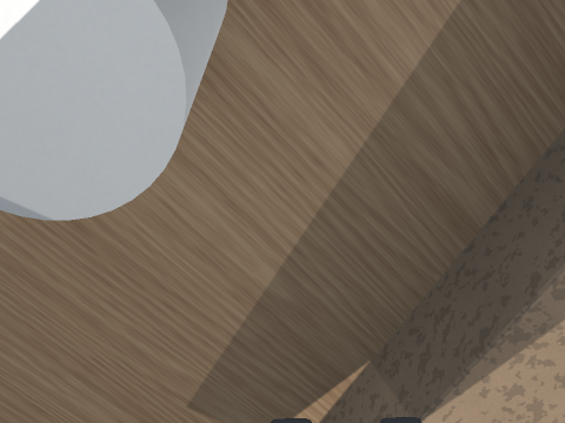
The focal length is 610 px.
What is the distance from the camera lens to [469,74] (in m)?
0.165

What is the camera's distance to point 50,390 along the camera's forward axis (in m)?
0.217

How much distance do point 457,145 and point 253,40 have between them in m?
0.065

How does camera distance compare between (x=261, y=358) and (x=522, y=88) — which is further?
(x=261, y=358)

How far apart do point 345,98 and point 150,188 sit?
63mm

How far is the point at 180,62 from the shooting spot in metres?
0.077

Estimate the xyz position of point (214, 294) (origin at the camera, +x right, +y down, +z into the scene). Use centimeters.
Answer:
(-2.2, 2.7, 19.8)

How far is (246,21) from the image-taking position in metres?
0.158

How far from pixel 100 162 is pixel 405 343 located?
13.9 cm

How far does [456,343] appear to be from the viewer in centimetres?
17.2

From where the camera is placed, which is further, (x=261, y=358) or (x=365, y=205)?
(x=261, y=358)

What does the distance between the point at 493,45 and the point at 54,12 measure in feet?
0.402

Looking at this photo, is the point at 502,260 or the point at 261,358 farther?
the point at 261,358

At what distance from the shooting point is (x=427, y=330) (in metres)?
0.188

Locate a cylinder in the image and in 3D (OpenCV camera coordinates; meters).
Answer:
(51,95), at (-0.030, -0.015, 0.079)

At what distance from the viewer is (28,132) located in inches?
3.20

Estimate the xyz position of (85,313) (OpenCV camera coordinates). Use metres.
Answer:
(-0.065, 0.034, 0.201)

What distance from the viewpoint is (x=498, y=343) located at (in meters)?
0.159
